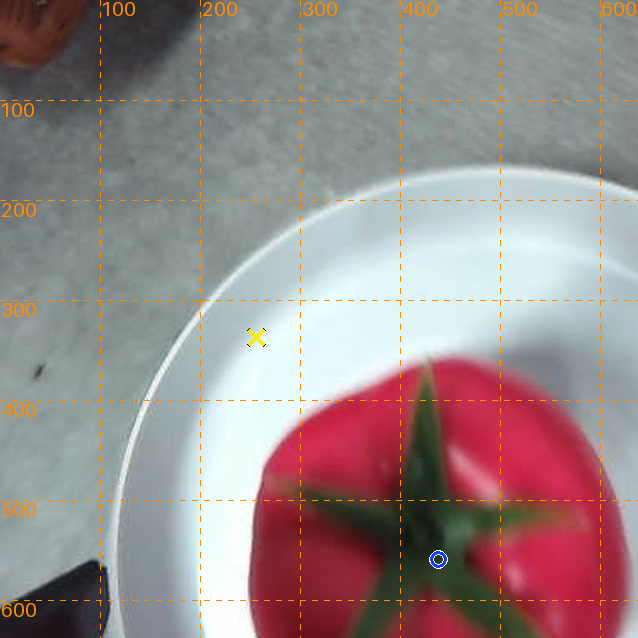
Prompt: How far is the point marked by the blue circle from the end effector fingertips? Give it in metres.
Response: roughly 0.014m

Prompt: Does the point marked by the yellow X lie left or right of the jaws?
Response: left

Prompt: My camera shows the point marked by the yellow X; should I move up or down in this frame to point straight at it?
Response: up

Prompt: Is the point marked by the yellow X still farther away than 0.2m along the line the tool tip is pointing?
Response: no

